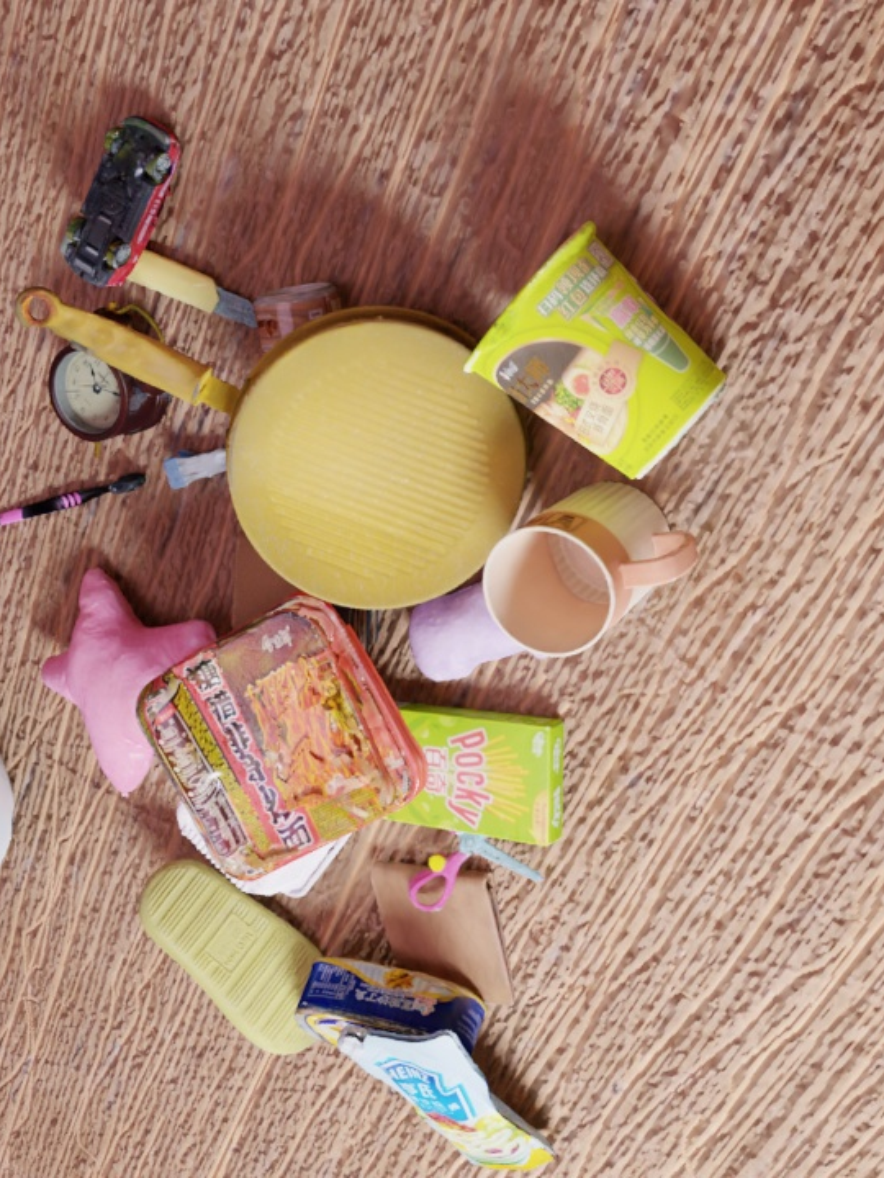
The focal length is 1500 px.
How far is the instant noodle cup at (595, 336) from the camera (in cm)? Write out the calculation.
Edges: (522, 288), (685, 436)
Actual span ≈ 12.8 cm
Apparent span = √((685 − 522)² + (436 − 288)²) = 220 px
Distance = focal length × actual span / apparent span = 1500 × 12.8 / 220 = 87.3 cm
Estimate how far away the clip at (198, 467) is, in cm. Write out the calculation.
Edges: (165, 475), (226, 454)
Actual span ≈ 4.8 cm
Apparent span = √((226 − 165)² + (475 − 454)²) = 65 px
Distance = focal length × actual span / apparent span = 1500 × 4.8 / 65 = 110.8 cm
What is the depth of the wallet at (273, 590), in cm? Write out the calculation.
Edges: (231, 596), (374, 614)
Actual span ≈ 10.6 cm
Apparent span = √((374 − 231)² + (614 − 596)²) = 144 px
Distance = focal length × actual span / apparent span = 1500 × 10.6 / 144 = 110.4 cm
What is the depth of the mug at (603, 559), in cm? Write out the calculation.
Edges: (500, 627), (659, 507)
Actual span ≈ 12.2 cm
Apparent span = √((659 − 500)² + (627 − 507)²) = 199 px
Distance = focal length × actual span / apparent span = 1500 × 12.2 / 199 = 92.0 cm
